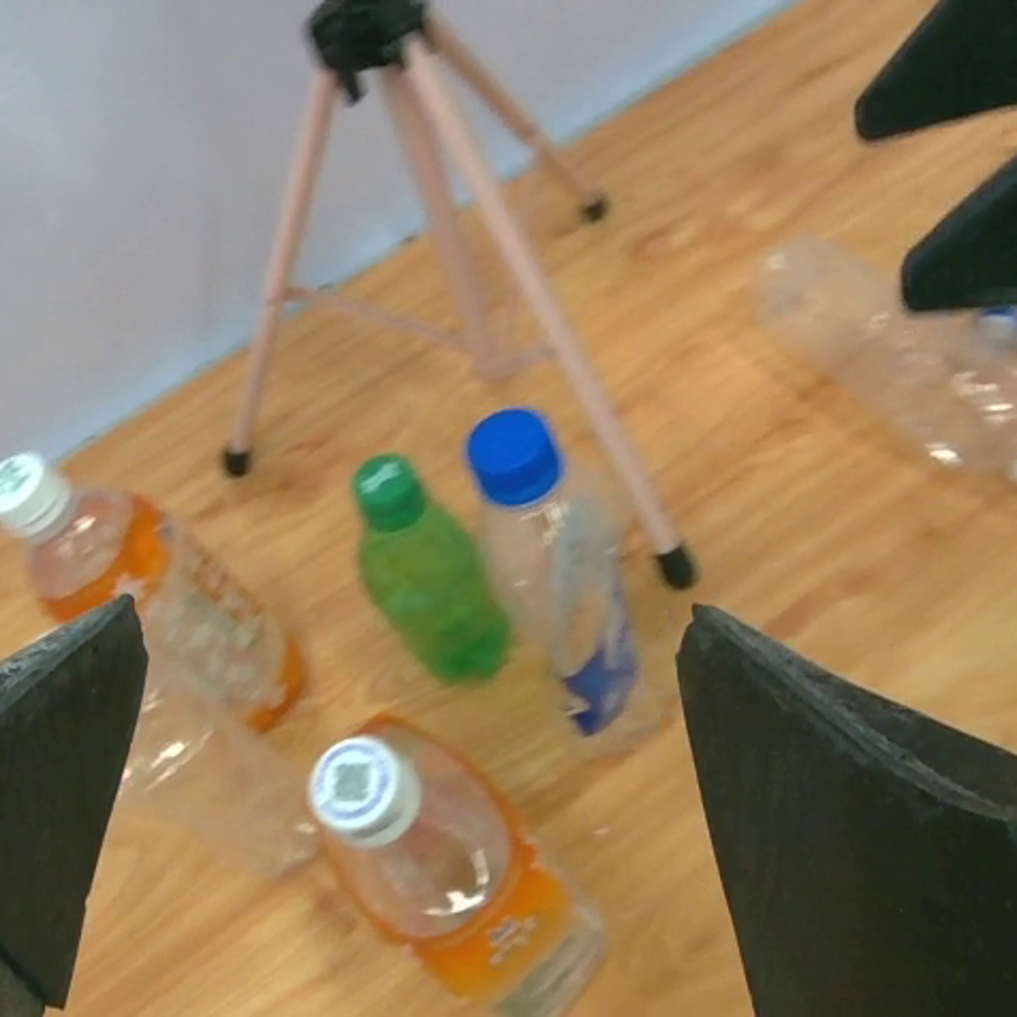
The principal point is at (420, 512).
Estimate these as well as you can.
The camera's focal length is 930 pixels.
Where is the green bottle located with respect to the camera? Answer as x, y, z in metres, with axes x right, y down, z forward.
0.000, 0.020, 0.422
